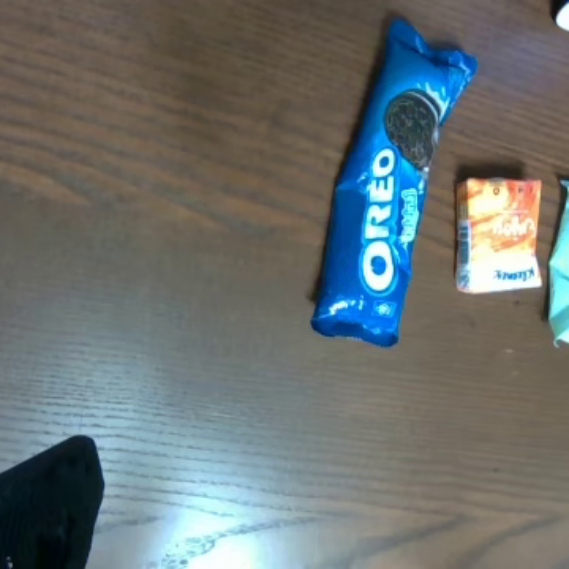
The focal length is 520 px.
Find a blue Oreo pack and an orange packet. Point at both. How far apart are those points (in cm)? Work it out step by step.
Blue Oreo pack: pixel (427, 73), depth ~ 31.0 cm
Orange packet: pixel (498, 203), depth ~ 33.0 cm
Gap across the image ~ 9.0 cm
Depth gap = 33.0 - 31.0 = 2.0 cm
Straight-line distance = sqrt(gap across the image**2 + depth gap**2) = sqrt(9.0**2 + 2.0**2) = 9.2 cm
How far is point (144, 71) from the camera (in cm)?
29.2
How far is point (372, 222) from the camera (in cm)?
30.8
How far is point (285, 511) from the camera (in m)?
0.34
